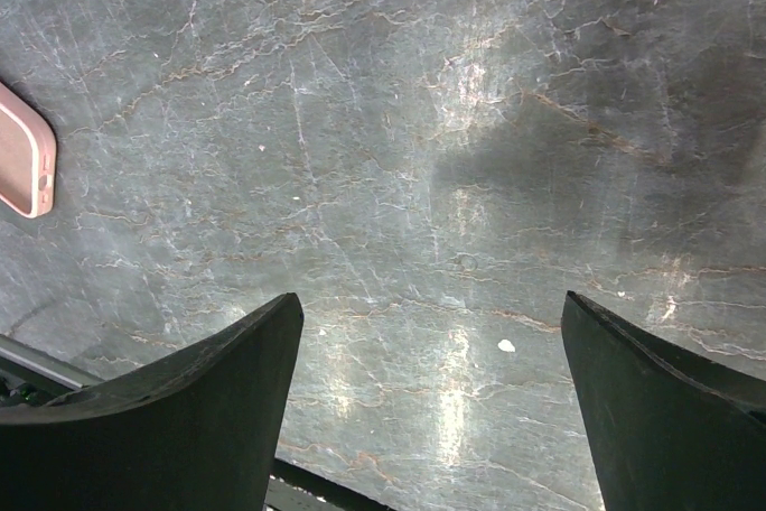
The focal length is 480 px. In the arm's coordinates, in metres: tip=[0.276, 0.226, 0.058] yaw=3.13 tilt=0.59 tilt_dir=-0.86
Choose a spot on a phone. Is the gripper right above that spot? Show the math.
Phone: pixel (8, 135)
Going straight down, the gripper lands at: (481, 243)
Gap right in the image ~ -0.286 m
Gap up in the image ~ 0.021 m
Image right, in the arm's axes = (cos(yaw), sin(yaw)) = (cos(3.13), sin(3.13)) = (-1.000, 0.012)
Image up, in the arm's axes = (-sin(yaw), cos(yaw)) = (-0.012, -1.000)
Move = gap right * image right + gap up * image up = -0.286 * (-1.000, 0.012) + 0.021 * (-0.012, -1.000) = (0.286, -0.024) m
Target = tip + move = (0.276, 0.226) + (0.286, -0.024) = (0.562, 0.202) m
Distance to move = sqrt(0.286**2 + (-0.024)**2) = 0.287 m
Lined up (within 0.02 m)? 0.287 >= 0.02, so no
